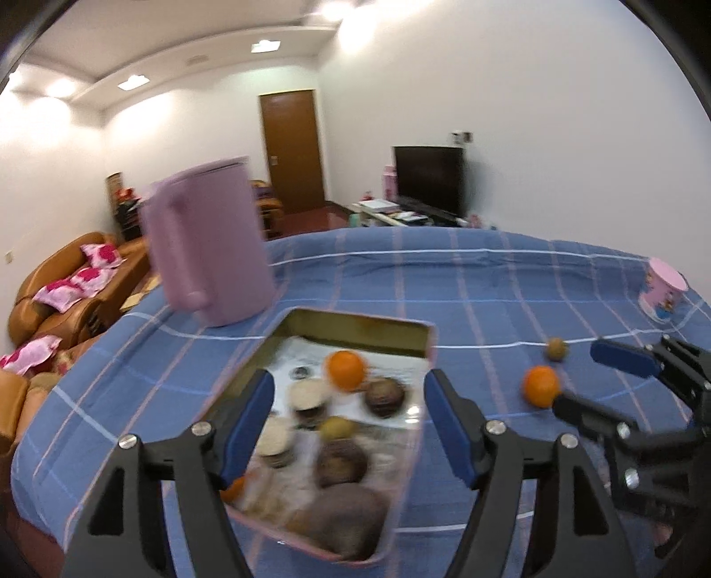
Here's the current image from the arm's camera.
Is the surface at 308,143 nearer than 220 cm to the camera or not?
no
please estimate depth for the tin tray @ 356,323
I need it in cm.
It's 26.4 cm away.
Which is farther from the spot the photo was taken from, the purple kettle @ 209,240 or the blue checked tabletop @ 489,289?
Probably the blue checked tabletop.
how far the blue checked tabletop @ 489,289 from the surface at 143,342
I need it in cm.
About 49.4 cm apart.
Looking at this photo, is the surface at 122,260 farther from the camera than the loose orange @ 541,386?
yes
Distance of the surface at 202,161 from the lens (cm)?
Roughly 320.8 cm from the viewpoint.
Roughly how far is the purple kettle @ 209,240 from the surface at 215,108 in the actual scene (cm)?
Close to 423.3 cm.
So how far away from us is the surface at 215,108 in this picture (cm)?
The depth is 290.1 cm.
